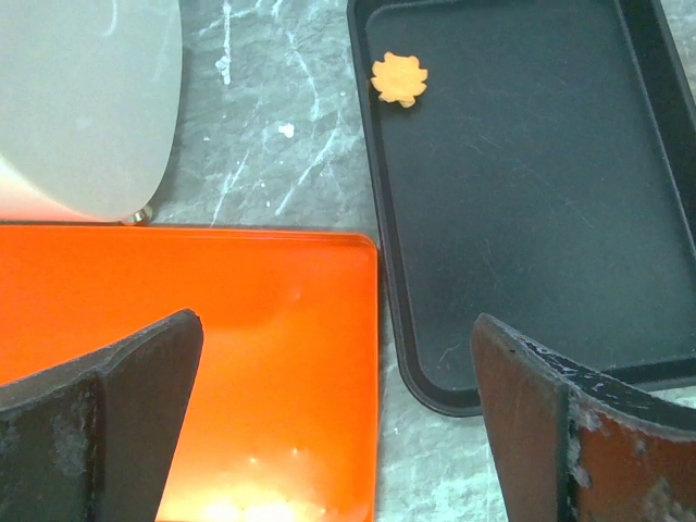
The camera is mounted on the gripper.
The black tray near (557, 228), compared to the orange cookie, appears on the right side in the image.
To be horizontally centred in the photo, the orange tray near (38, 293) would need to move right.
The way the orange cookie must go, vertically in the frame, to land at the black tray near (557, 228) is down.
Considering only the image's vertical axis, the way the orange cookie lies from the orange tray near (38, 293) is up.
